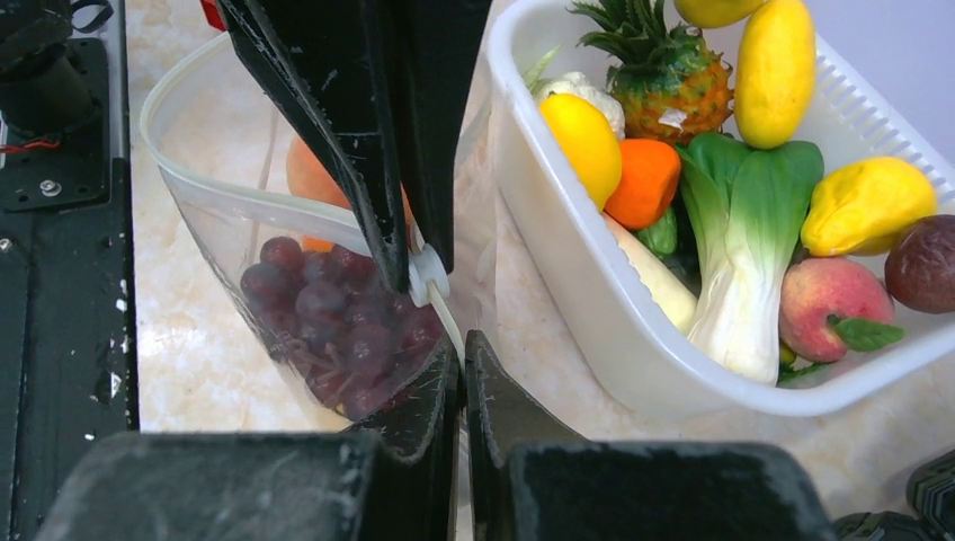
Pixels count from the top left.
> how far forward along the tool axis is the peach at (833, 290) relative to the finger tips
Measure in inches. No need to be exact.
About 5 inches.
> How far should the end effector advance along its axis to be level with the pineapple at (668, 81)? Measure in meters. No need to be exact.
Close to 0.29 meters.
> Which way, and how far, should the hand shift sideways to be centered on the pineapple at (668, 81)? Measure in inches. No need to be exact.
Something like 6 inches right.
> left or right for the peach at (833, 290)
Hmm, right.
